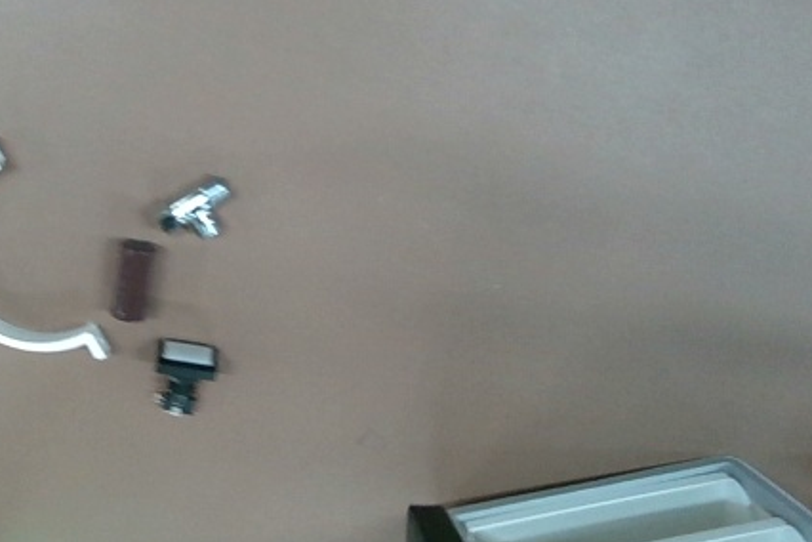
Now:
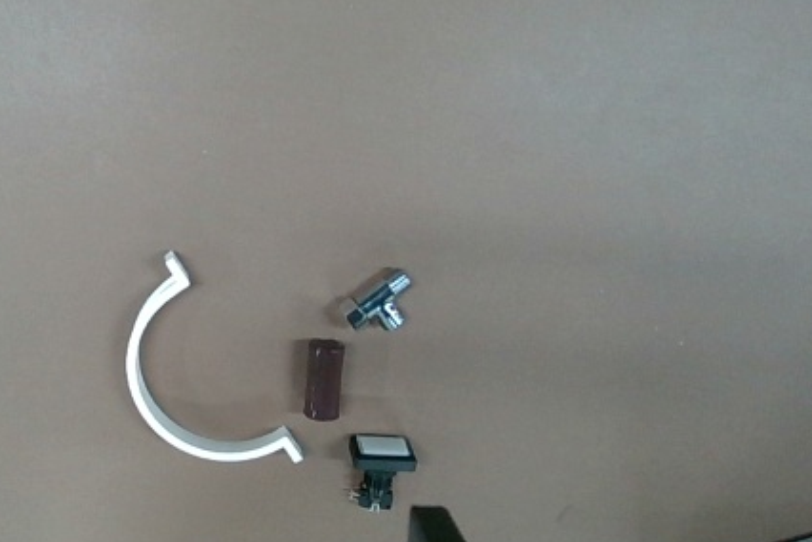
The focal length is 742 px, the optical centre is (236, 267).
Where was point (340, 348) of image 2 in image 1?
[152, 251]
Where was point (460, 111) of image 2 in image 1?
[298, 20]
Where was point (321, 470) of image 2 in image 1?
[126, 370]
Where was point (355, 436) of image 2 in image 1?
[163, 340]
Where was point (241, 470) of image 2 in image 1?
[44, 361]
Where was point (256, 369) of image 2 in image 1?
[68, 262]
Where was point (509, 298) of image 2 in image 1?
[331, 221]
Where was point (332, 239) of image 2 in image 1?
[155, 138]
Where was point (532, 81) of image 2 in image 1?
out of view
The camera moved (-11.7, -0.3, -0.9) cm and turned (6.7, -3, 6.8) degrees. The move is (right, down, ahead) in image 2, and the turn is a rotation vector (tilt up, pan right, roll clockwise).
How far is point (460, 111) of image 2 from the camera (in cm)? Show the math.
In image 1: (298, 20)
Lens distortion: small
Without the rotation = (298, 20) rotated by (-6.7, 3, -6.8) degrees = (311, 104)
Parallax in x = 311 - 460 = -149 px
Pixels from centre = 311 - 236 = 75 px
Depth = (focal length * move right - pixels from centre * move ahead) / parallax = (742 * (-11.7) - 75 * (-0.9)) / (-149) = (-8681.4 - (-67.5)) / (-149) = -8613.9 / (-149) = 57.8 cm
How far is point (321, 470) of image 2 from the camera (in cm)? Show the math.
In image 1: (126, 370)
Lens distortion: small
Without the rotation = (126, 370) rotated by (-6.7, 3, -6.8) degrees = (182, 470)
Parallax in x = 182 - 321 = -139 px
Pixels from centre = 182 - 236 = -54 px
Depth = (focal length * move right - pixels from centre * move ahead) / parallax = (742 * (-11.7) - (-54) * (-0.9)) / (-139) = (-8681.4 - 48.6) / (-139) = -8730 / (-139) = 62.8 cm
